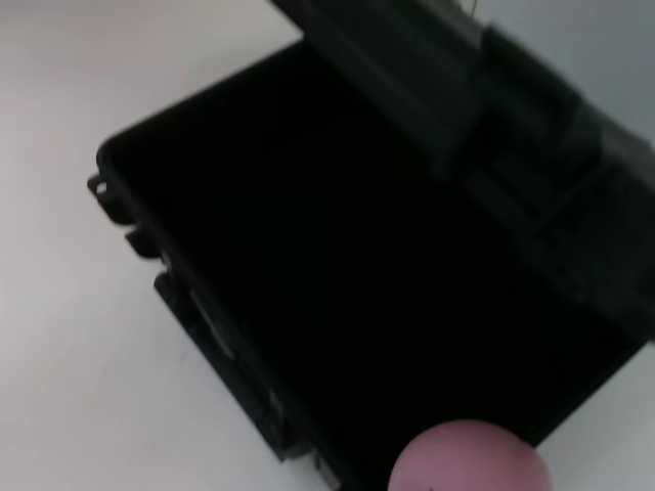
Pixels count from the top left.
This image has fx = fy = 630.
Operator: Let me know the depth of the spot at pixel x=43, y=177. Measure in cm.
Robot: I'd estimate 47.4 centimetres.
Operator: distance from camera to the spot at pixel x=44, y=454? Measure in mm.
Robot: Around 367 millimetres.
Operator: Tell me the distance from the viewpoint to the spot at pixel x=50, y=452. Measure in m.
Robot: It's roughly 0.367 metres from the lens.
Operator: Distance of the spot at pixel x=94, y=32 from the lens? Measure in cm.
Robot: Maybe 55.6 centimetres.
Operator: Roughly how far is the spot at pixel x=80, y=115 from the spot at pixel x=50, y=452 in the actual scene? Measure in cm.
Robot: They're about 26.4 centimetres apart.
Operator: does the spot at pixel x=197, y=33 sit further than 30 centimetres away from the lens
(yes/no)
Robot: Yes.
